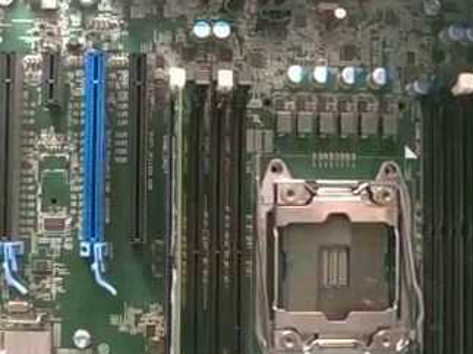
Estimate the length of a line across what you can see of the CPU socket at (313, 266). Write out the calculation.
Real size ≈ 7.8 cm
Endpoints: (255, 267), (413, 265)
Size in pixels = √((413 - 255)² + (267 - 265)²) = 158 px
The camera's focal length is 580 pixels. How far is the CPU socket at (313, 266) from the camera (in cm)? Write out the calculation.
Depth = focal length × real size / size in pixels = 580 × 7.8 / 158 = 28.6 cm
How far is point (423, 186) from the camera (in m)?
0.282
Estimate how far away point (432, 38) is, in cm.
28.4
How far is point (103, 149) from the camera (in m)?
0.271
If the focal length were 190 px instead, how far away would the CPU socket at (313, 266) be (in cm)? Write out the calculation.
Depth = focal length × real size / size in pixels = 190 × 7.8 / 158 = 9.4 cm
